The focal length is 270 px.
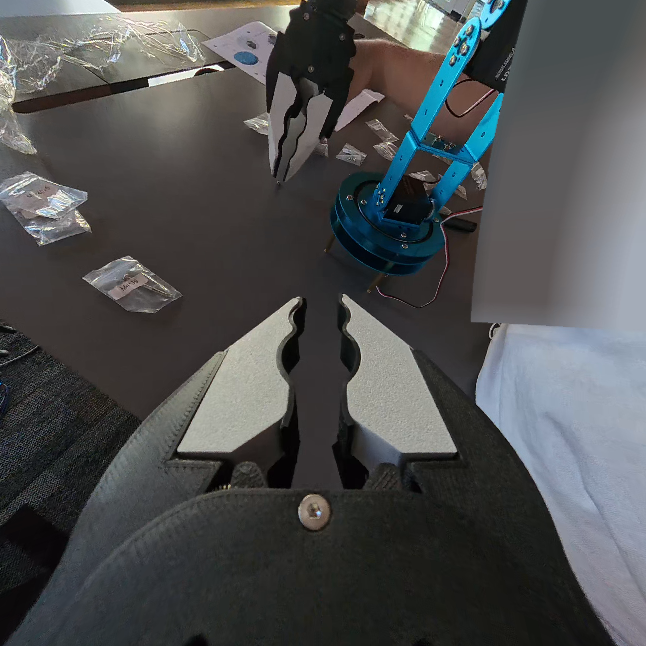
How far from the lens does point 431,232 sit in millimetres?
278

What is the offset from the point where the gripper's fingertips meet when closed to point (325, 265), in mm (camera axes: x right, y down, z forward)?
(4, -52, 162)

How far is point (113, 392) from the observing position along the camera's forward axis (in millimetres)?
193

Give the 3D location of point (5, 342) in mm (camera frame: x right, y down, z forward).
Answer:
(-1242, 76, 1061)

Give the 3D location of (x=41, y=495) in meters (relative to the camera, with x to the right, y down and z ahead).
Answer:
(-0.926, 0.568, 0.891)

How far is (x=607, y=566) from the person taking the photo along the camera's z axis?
0.18 metres

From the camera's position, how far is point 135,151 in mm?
308

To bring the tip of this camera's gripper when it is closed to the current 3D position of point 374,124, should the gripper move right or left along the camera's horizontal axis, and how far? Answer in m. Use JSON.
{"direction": "right", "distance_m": 0.100}

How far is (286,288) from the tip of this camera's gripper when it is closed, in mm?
138

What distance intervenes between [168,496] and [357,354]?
0.209 feet

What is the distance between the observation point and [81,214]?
0.826 feet

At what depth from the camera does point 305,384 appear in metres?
0.24

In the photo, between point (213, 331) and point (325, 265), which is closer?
point (213, 331)

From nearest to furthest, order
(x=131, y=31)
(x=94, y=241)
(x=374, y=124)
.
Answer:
(x=94, y=241)
(x=131, y=31)
(x=374, y=124)

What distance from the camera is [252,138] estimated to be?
0.39 m

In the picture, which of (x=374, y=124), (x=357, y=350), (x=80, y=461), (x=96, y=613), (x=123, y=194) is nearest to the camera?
(x=96, y=613)

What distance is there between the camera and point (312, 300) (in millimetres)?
286

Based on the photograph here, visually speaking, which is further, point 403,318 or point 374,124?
point 374,124

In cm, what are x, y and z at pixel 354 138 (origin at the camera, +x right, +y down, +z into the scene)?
(5.5, -32.4, 47.6)

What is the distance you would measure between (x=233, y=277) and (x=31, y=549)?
3.970 ft

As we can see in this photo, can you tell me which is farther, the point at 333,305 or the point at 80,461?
the point at 80,461

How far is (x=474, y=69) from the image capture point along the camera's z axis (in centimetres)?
17.1

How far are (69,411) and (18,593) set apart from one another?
65.4cm

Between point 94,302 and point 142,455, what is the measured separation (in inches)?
8.46

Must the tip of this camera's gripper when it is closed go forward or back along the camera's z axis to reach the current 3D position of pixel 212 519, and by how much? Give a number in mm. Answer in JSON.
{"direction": "back", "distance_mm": 104}

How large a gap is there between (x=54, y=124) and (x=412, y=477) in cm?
45.7

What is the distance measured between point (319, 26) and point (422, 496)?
409 mm
